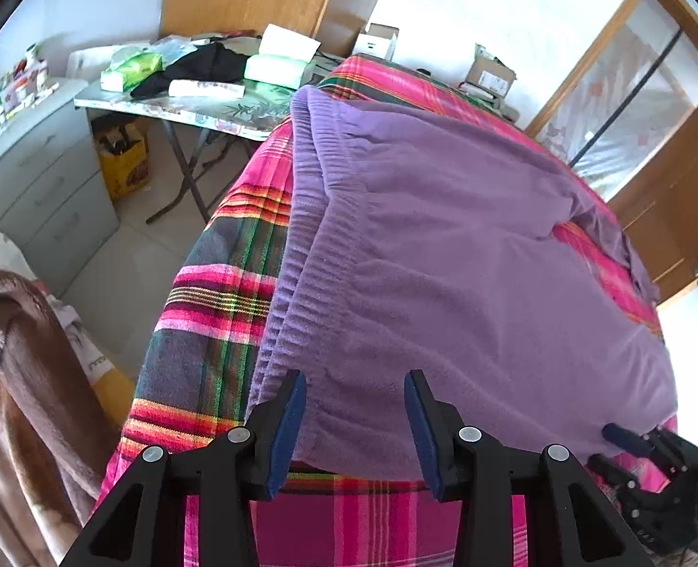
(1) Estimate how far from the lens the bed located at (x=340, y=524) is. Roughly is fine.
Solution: About 0.10 m.
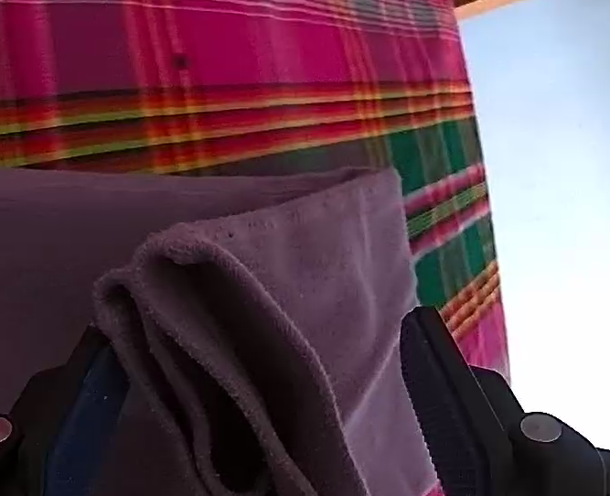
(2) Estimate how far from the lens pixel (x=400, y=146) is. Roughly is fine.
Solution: About 0.33 m.
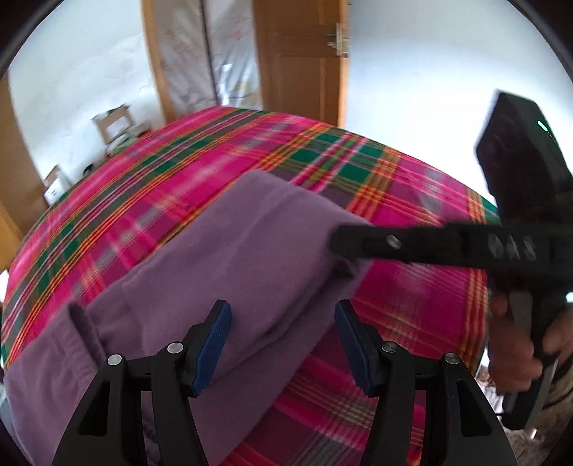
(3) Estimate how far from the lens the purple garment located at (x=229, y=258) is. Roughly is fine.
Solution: About 0.15 m.
